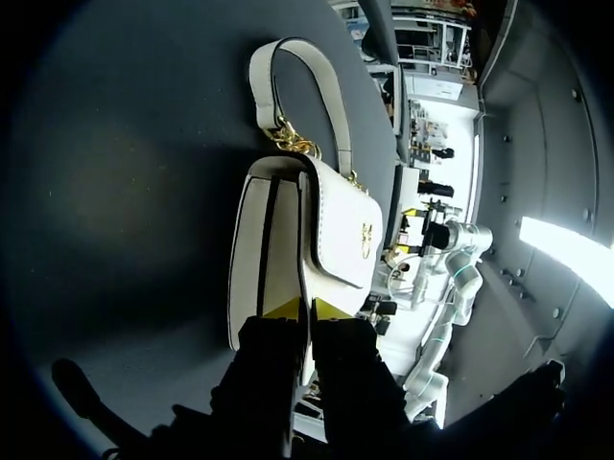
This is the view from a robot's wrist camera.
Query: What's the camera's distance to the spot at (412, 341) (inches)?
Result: about 166.7 in
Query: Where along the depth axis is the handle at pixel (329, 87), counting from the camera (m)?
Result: about 0.165 m
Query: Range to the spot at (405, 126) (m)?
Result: about 1.416 m
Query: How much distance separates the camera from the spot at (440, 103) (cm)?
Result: about 341.7 cm
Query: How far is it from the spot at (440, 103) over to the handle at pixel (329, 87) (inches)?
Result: about 213.4 in
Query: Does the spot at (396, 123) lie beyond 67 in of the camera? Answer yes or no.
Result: no
